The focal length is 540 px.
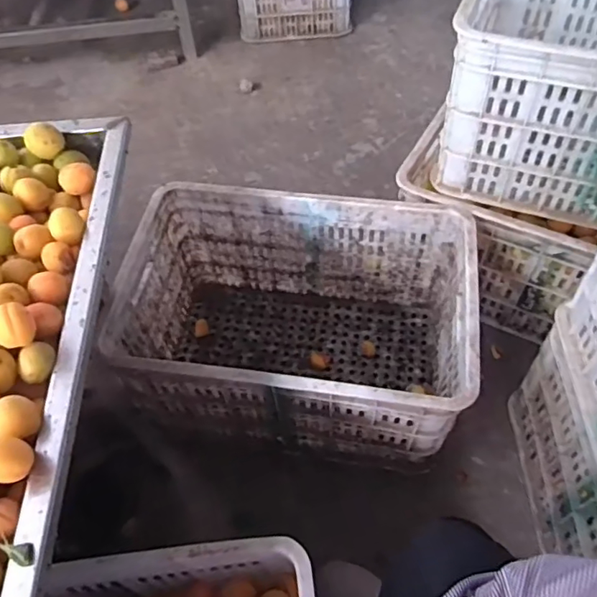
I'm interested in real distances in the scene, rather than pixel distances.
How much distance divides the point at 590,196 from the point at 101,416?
0.836 metres

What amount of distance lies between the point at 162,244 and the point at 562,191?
2.147 feet

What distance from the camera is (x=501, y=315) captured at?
1034mm

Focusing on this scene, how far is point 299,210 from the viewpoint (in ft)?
3.015

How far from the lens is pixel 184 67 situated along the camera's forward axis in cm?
166.8

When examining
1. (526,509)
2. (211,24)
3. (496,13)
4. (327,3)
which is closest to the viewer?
(526,509)

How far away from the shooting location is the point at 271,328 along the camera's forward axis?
1.071 meters

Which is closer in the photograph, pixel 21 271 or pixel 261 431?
pixel 21 271

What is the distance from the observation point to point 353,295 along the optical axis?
3.590 feet

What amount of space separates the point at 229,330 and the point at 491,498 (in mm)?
556

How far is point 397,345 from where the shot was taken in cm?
103.9

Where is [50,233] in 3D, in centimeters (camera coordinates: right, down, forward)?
(-28.4, -7.3, 62.1)

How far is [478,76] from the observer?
739 millimetres

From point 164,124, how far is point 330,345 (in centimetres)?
85.3

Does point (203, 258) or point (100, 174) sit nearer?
point (100, 174)

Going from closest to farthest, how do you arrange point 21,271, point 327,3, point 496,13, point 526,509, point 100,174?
point 21,271 → point 100,174 → point 526,509 → point 496,13 → point 327,3

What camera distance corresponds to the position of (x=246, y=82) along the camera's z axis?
155.9 centimetres

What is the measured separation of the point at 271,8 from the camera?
169.2 centimetres

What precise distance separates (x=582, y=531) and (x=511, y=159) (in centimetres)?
53.0

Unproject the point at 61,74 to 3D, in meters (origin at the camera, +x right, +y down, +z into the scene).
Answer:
(-0.713, -0.672, 1.652)

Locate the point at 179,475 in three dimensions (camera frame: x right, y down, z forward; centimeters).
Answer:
(-20.3, 30.4, 91.4)

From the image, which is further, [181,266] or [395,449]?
[181,266]

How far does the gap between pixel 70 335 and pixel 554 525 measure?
0.704 m
